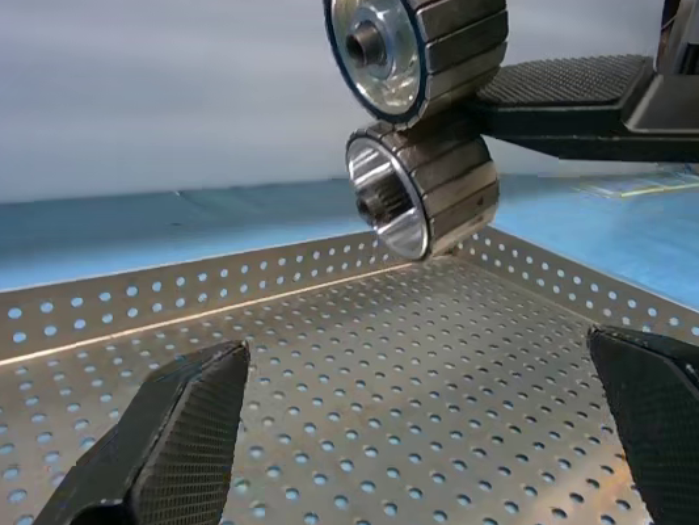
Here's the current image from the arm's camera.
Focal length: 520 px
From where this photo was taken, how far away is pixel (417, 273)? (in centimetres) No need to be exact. Depth: 45 centimetres.
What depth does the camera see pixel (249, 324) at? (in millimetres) Depth: 347 millimetres.
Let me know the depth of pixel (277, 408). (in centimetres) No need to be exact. That's 27 centimetres.
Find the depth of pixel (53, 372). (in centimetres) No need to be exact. About 28 centimetres from the camera.
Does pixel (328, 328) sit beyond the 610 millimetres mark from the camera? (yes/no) no
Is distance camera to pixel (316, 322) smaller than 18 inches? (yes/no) yes
